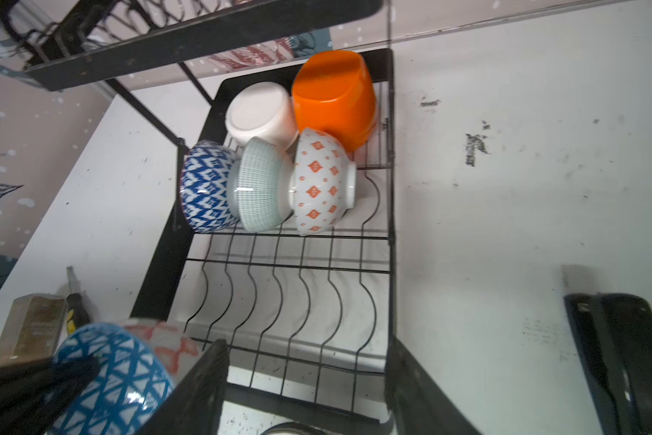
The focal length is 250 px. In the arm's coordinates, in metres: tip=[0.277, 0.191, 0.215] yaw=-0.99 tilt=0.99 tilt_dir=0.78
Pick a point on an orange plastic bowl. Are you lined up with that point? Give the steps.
Orange plastic bowl: at (334, 92)
Where the gripper would land if lowered vertically: (359, 352)
Offset right in the picture: about 0.008 m, ignoring height (the point only appears left of the landing spot because of the viewpoint)
Offset up in the picture: about 0.248 m
Picture right, in the arm's axes = (cos(yaw), sin(yaw)) = (cos(-0.99), sin(-0.99)) = (0.549, -0.836)
Picture up, in the arm's axes = (-sin(yaw), cos(yaw)) = (0.836, 0.549)
Move = offset right * picture right + offset up * picture up = 0.008 * (0.549, -0.836) + 0.248 * (0.836, 0.549) = (0.212, 0.129) m
Goal = tip + move = (0.277, 0.191) + (0.212, 0.129) = (0.489, 0.320) m
Distance to move = sqrt(0.212^2 + 0.129^2) = 0.248 m
Lined up (within 0.02 m)? 0.248 >= 0.02, so no
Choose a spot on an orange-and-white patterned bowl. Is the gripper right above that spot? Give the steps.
Orange-and-white patterned bowl: at (323, 181)
Where the gripper would land if lowered vertically: (359, 352)
Offset right in the picture: about -0.008 m
Offset up in the picture: about 0.134 m
Picture right, in the arm's axes = (cos(yaw), sin(yaw)) = (cos(-0.99), sin(-0.99)) = (0.549, -0.836)
Picture up, in the arm's axes = (-sin(yaw), cos(yaw)) = (0.836, 0.549)
Move = offset right * picture right + offset up * picture up = -0.008 * (0.549, -0.836) + 0.134 * (0.836, 0.549) = (0.108, 0.080) m
Goal = tip + move = (0.277, 0.191) + (0.108, 0.080) = (0.385, 0.271) m
Distance to move = sqrt(0.108^2 + 0.080^2) = 0.134 m
Lined up (within 0.02 m)? 0.134 >= 0.02, so no
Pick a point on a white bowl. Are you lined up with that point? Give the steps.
White bowl: at (259, 114)
Where the gripper would land if lowered vertically: (359, 352)
Offset right in the picture: about -0.102 m
Offset up in the picture: about 0.277 m
Picture right, in the arm's axes = (cos(yaw), sin(yaw)) = (cos(-0.99), sin(-0.99)) = (0.549, -0.836)
Picture up, in the arm's axes = (-sin(yaw), cos(yaw)) = (0.836, 0.549)
Move = offset right * picture right + offset up * picture up = -0.102 * (0.549, -0.836) + 0.277 * (0.836, 0.549) = (0.176, 0.237) m
Goal = tip + move = (0.277, 0.191) + (0.176, 0.237) = (0.453, 0.428) m
Distance to move = sqrt(0.176^2 + 0.237^2) = 0.295 m
Lined up (within 0.02 m)? 0.295 >= 0.02, so no
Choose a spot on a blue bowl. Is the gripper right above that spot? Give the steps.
Blue bowl: at (209, 162)
Where the gripper would land if lowered vertically: (359, 352)
Offset right in the picture: about -0.141 m
Offset up in the picture: about 0.182 m
Picture right, in the arm's axes = (cos(yaw), sin(yaw)) = (cos(-0.99), sin(-0.99)) = (0.549, -0.836)
Picture up, in the arm's axes = (-sin(yaw), cos(yaw)) = (0.836, 0.549)
Move = offset right * picture right + offset up * picture up = -0.141 * (0.549, -0.836) + 0.182 * (0.836, 0.549) = (0.075, 0.218) m
Goal = tip + move = (0.277, 0.191) + (0.075, 0.218) = (0.352, 0.409) m
Distance to move = sqrt(0.075^2 + 0.218^2) = 0.231 m
Lined up (within 0.02 m)? 0.231 >= 0.02, so no
